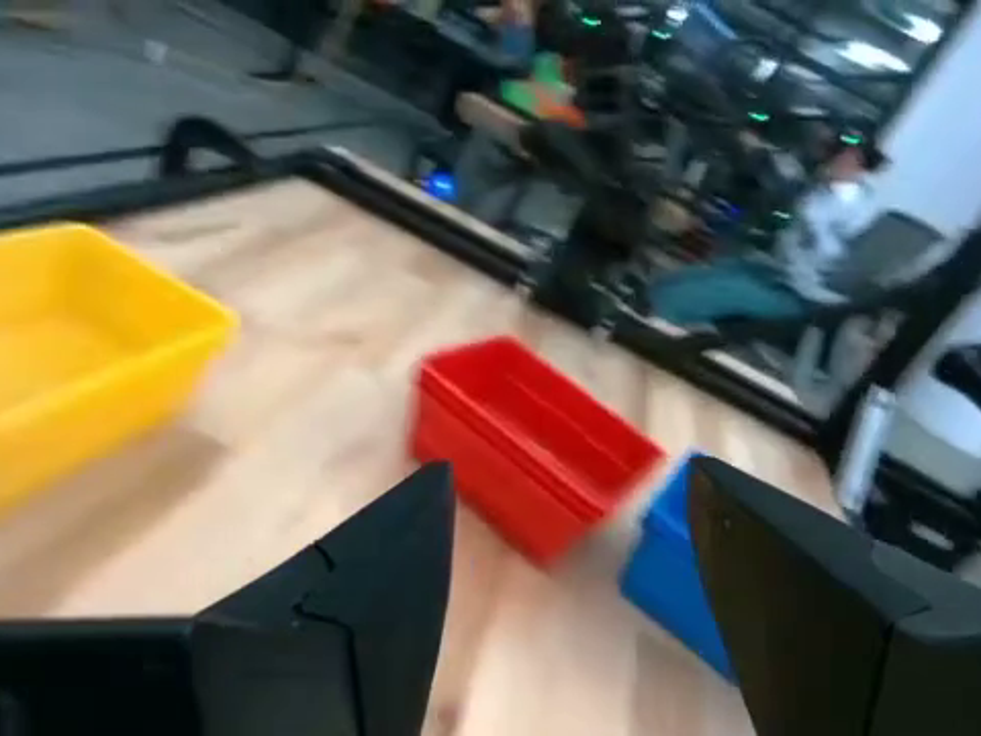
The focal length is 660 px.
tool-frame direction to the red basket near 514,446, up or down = down
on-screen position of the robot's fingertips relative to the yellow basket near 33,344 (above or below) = below
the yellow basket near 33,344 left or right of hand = left
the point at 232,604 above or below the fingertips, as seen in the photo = below
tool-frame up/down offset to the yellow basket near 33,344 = 5.4 cm down
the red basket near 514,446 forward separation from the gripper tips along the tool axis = 26.5 cm
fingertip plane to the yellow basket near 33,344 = 25.6 cm
